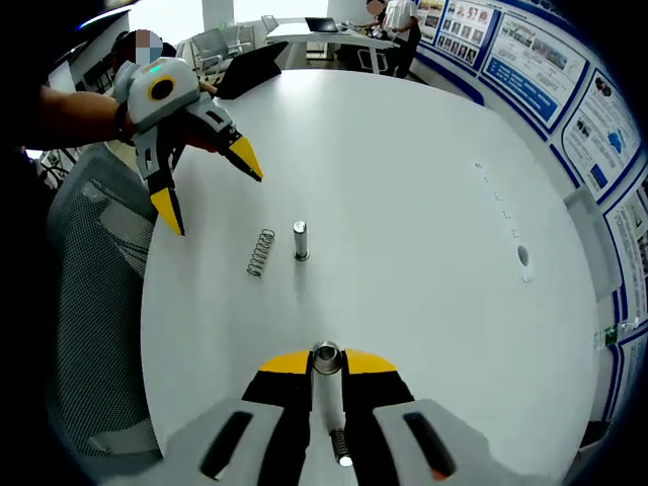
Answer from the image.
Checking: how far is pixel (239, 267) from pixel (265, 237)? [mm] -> about 45 mm
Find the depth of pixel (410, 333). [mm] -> about 203 mm
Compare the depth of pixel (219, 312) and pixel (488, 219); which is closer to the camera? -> pixel (219, 312)
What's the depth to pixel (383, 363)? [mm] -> about 83 mm
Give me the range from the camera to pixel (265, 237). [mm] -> about 234 mm
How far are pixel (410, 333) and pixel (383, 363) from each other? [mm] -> about 141 mm
